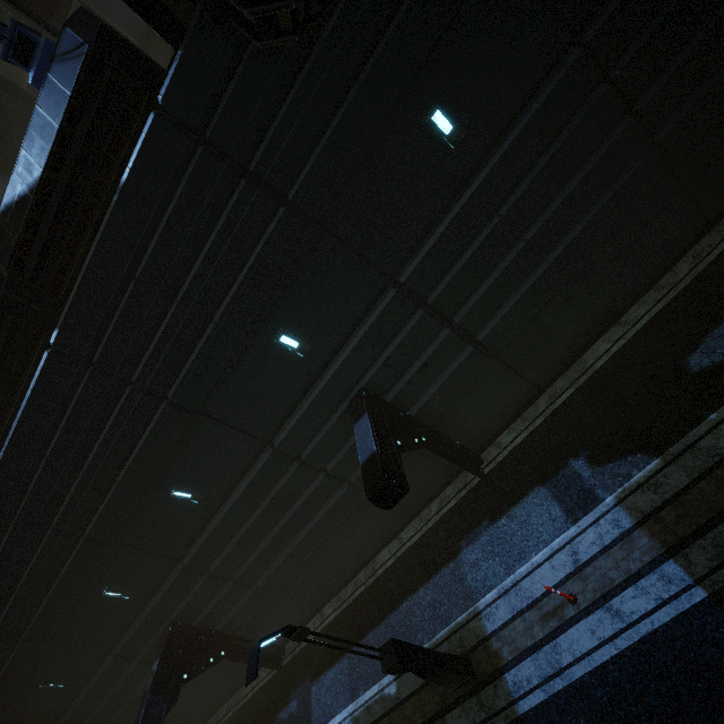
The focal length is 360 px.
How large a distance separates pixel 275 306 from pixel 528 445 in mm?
8187

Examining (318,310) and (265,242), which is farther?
(318,310)

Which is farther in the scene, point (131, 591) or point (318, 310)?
point (131, 591)

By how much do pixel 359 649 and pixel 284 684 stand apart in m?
4.88

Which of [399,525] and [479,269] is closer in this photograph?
[479,269]

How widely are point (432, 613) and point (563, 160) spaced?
482 inches

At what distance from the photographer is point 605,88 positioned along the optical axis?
24.9 feet

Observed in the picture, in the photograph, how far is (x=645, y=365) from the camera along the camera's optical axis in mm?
9016

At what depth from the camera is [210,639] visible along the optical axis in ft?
45.8

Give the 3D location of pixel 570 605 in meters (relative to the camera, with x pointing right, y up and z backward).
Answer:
(4.47, -5.22, -7.75)

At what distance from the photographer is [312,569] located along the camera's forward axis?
13750mm

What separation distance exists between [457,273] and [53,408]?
35.5 ft

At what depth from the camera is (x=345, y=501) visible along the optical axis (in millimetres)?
12055

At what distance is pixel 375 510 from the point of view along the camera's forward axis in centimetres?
1273

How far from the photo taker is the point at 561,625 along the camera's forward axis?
25.4 feet

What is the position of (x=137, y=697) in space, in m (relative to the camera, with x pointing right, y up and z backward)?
(-9.81, -14.66, -15.82)

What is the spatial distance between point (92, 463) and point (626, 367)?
1470 centimetres

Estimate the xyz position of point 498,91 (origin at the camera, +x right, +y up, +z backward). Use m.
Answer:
(2.84, 5.65, -7.55)

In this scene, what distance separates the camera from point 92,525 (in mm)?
11172

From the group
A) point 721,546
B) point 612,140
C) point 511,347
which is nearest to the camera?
point 721,546

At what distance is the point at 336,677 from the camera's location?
1222 cm

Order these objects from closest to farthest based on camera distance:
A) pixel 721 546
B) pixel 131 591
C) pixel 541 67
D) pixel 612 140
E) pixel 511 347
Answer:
pixel 721 546, pixel 541 67, pixel 612 140, pixel 511 347, pixel 131 591

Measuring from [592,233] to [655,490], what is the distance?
6.04 m
